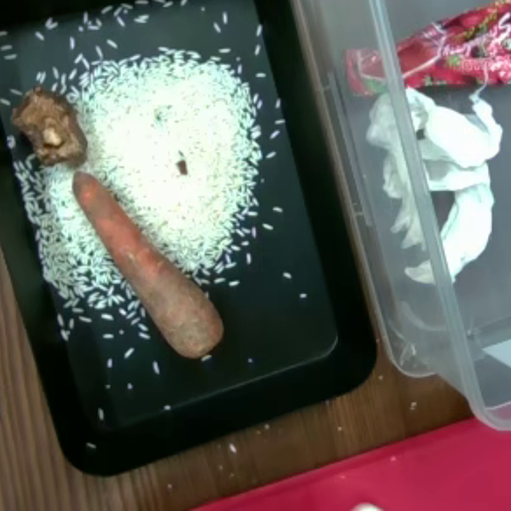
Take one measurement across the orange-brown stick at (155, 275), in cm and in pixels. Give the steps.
Physical size ~ 12.6 cm
Opposite edges: (82, 172), (209, 350)
Size in pixels = sqrt((209 - 82)**2 + (350 - 172)**2) = 219 px
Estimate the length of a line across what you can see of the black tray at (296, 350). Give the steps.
Physical size ~ 19.6 cm
Opposite edges: (1, 242), (327, 155)
Size in pixels = sqrt((327 - 1)**2 + (242 - 155)**2) = 337 px
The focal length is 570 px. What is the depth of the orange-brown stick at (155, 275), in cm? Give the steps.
Depth = focal length * physical size / size in pixels = 570 * 12.6 / 219 = 32.8 cm
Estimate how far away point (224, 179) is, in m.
0.361
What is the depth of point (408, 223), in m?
0.363
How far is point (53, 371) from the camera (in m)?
0.326
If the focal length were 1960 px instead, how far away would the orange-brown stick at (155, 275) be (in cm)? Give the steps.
Depth = focal length * physical size / size in pixels = 1960 * 12.6 / 219 = 112.8 cm
